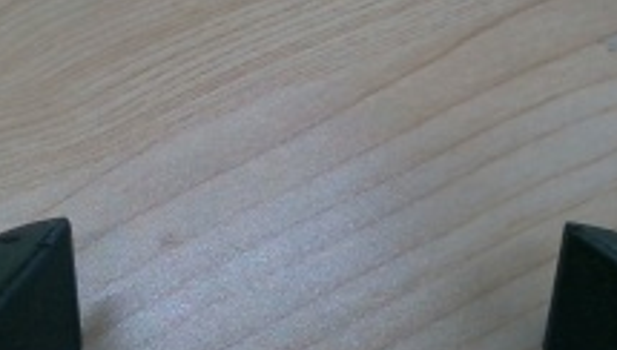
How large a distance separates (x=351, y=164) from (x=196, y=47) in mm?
43

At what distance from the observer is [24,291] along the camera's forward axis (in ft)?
0.234

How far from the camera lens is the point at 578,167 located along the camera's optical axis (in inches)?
5.01

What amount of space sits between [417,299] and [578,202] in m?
0.038

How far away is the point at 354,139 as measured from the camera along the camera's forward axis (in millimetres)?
127

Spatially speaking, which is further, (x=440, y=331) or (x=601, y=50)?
(x=601, y=50)

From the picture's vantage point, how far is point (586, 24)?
14.8 cm

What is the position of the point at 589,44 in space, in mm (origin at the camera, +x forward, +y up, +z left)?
(145, 28, -61)

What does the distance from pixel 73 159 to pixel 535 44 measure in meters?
0.102

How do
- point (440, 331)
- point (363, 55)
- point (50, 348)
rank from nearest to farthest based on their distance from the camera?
point (50, 348) < point (440, 331) < point (363, 55)

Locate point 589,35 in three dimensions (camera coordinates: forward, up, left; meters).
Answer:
(0.146, 0.030, -0.062)

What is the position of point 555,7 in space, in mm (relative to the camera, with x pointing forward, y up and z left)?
(150, 38, -56)

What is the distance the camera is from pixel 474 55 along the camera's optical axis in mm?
141

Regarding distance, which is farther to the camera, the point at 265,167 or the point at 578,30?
the point at 578,30

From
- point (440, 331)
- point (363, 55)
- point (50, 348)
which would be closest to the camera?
point (50, 348)

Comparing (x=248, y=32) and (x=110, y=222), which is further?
(x=248, y=32)

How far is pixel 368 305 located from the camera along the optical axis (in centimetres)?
10.9

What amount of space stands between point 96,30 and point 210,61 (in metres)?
0.027

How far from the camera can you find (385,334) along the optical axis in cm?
10.6

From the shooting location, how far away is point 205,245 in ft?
0.367

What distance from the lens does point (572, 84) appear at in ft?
0.455

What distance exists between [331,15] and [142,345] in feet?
0.275

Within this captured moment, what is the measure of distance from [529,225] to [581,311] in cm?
3.5
